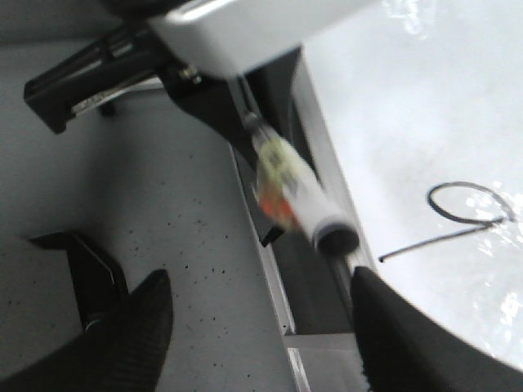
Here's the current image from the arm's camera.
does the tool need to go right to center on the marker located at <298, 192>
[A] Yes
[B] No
A
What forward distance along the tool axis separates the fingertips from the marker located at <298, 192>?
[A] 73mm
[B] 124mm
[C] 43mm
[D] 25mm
C
